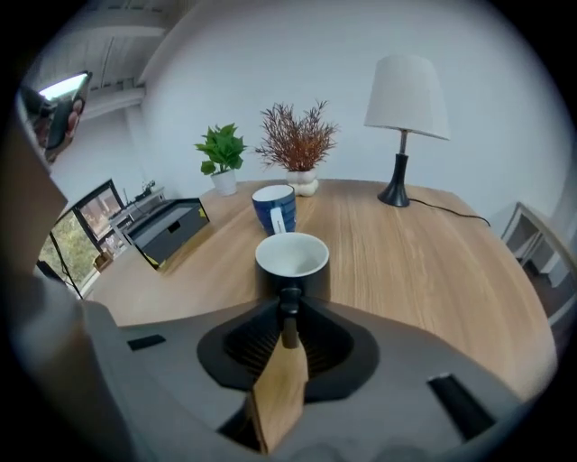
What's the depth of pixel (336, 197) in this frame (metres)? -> The camera is separated from pixel (336, 197) by 0.396m.
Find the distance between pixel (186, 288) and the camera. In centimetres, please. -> Measured from the camera, pixel (186, 288) is 19.8cm away.
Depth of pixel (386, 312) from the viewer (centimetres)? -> In this image, the depth of pixel (386, 312) is roughly 13.3cm.
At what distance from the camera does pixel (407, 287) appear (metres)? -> Seen from the camera, pixel (407, 287) lies at a depth of 0.150m.
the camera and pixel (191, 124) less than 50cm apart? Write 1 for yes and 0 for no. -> 0
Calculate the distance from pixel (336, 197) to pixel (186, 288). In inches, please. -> Taking depth into account, pixel (336, 197) and pixel (186, 288) are 17.1in apart.
